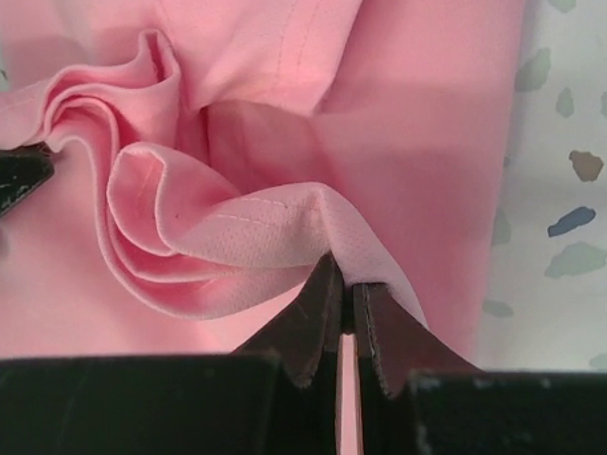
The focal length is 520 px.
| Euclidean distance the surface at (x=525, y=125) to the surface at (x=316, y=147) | 6.8 cm |
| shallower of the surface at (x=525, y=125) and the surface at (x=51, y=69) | The surface at (x=525, y=125) |
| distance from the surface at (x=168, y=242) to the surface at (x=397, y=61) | 8.6 cm |
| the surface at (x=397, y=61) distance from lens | 15.7 cm |
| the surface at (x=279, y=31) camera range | 15.5 cm |
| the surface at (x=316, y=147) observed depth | 17.8 cm |
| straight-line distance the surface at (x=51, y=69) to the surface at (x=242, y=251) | 14.2 cm |
